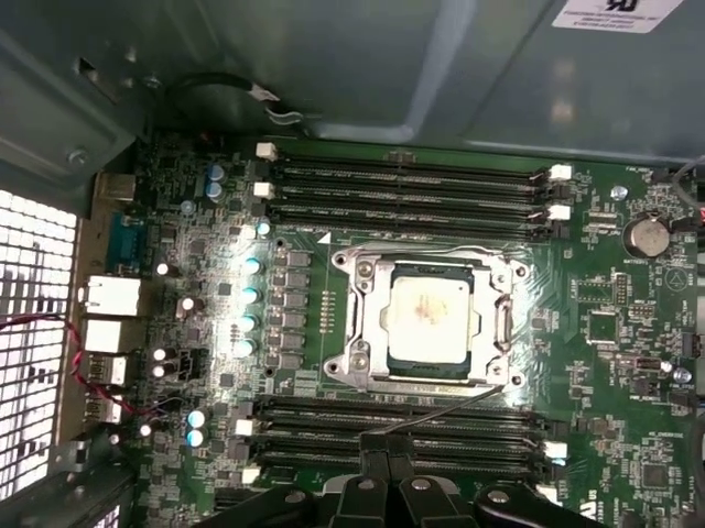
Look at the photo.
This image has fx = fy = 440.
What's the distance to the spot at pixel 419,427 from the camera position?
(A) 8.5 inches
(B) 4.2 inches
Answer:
A
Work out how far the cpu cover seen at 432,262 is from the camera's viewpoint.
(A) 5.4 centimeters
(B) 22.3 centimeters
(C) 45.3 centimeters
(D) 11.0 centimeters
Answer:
B
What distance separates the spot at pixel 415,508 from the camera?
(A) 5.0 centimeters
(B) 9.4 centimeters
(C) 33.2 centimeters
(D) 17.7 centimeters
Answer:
B
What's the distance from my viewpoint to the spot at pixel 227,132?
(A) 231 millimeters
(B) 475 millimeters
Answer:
A
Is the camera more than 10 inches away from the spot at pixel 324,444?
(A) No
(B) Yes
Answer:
A
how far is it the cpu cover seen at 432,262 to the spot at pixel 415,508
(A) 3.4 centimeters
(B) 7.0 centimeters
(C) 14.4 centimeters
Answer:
C
